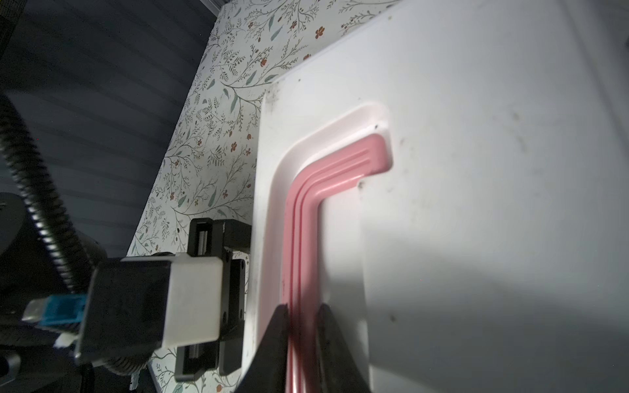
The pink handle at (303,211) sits 10.8 centimetres from the camera.
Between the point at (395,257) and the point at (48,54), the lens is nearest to the point at (395,257).
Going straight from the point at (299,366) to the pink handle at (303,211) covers 5.9 centimetres.
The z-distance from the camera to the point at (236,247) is 16.6 centimetres.
